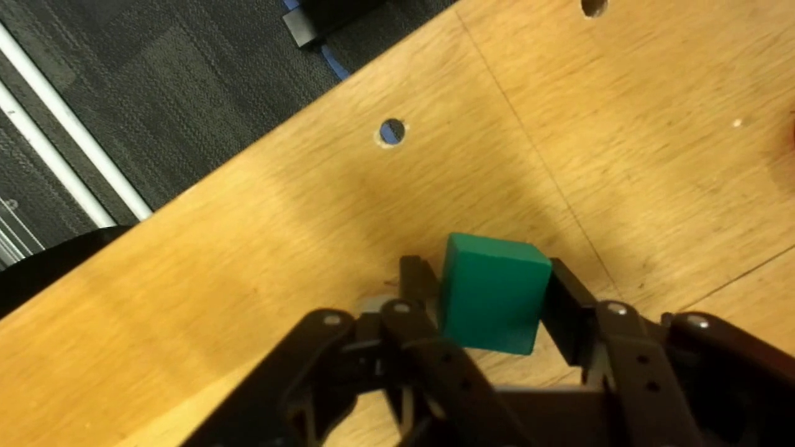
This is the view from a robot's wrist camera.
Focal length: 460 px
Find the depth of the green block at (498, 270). Estimated at 148 millimeters.
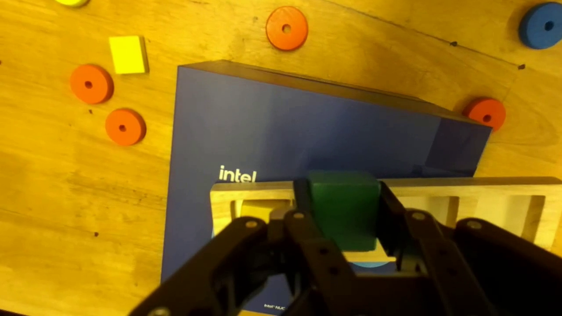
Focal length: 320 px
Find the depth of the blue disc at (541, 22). Estimated at 275 millimeters.
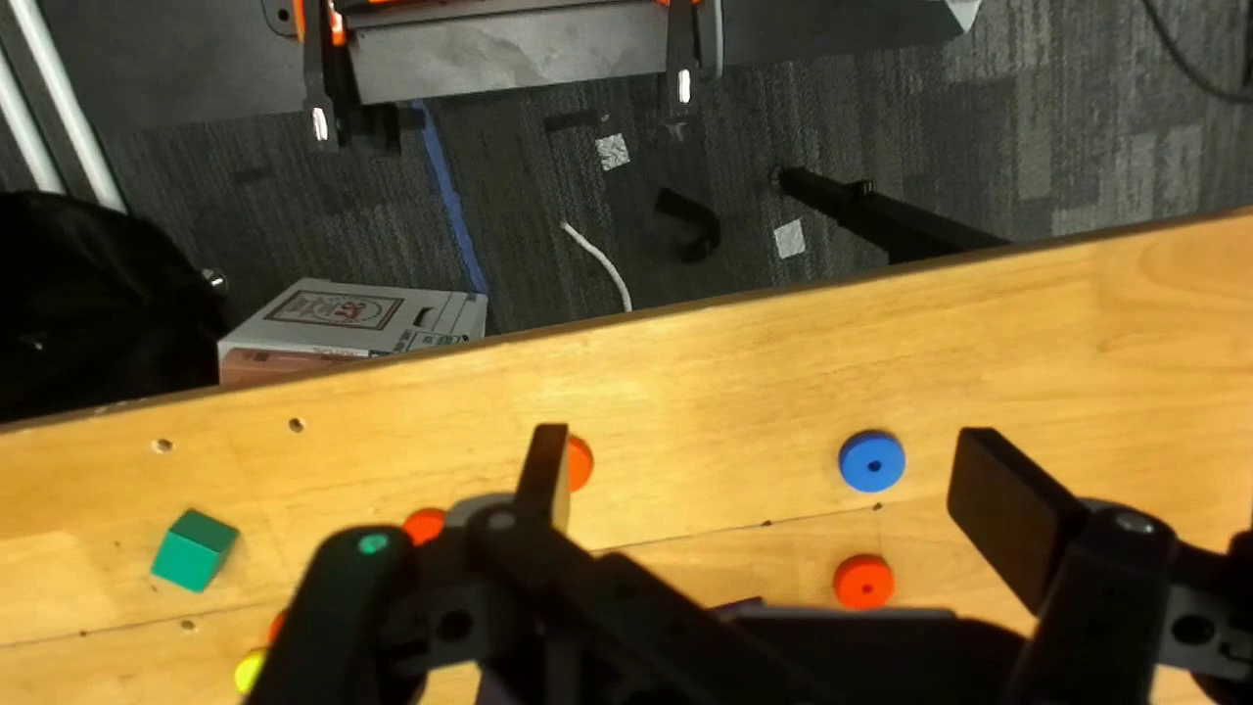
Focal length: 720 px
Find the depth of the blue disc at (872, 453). Estimated at 415 millimeters.
